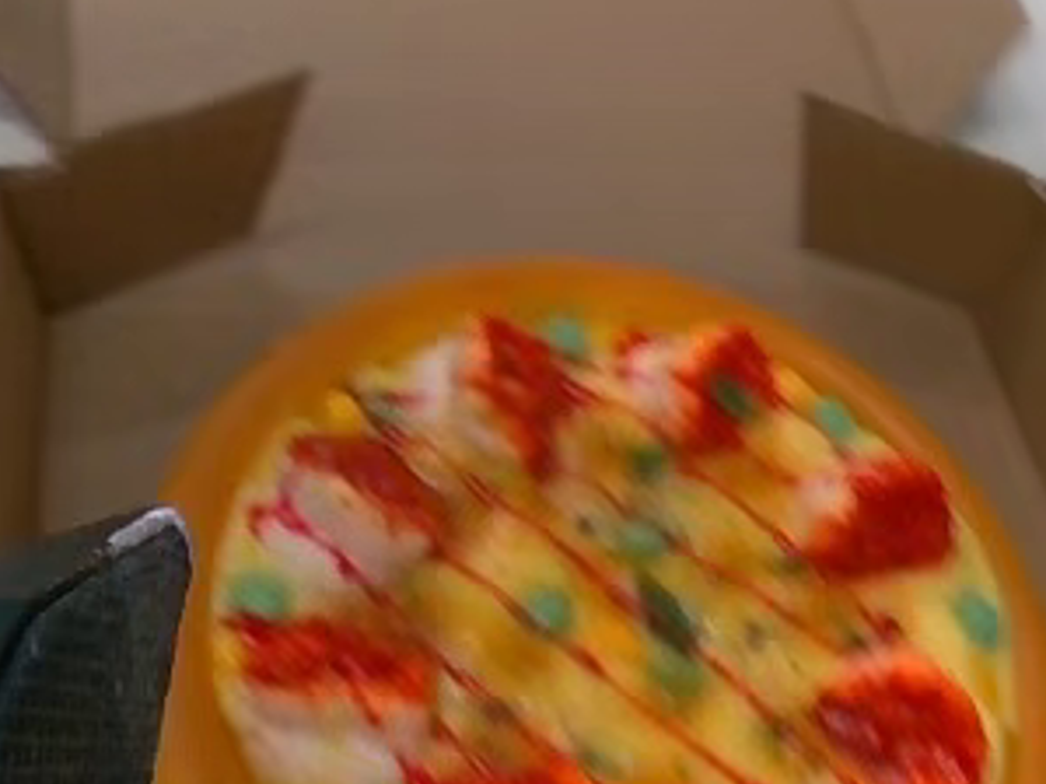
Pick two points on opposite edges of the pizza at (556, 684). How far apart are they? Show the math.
Actual size ≈ 13.8 cm
Edge pixels: (215, 684), (1012, 684)
Apparent size = 1012 - 215 = 797 px
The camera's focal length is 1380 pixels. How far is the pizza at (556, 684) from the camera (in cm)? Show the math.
Depth = focal length × actual size / apparent size = 1380 × 13.8 / 797 = 23.9 cm
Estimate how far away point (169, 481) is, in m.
0.242
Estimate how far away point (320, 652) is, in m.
0.224
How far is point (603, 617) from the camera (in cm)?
24.0
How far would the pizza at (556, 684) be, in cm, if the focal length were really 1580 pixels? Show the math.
Depth = focal length × actual size / apparent size = 1580 × 13.8 / 797 = 27.4 cm
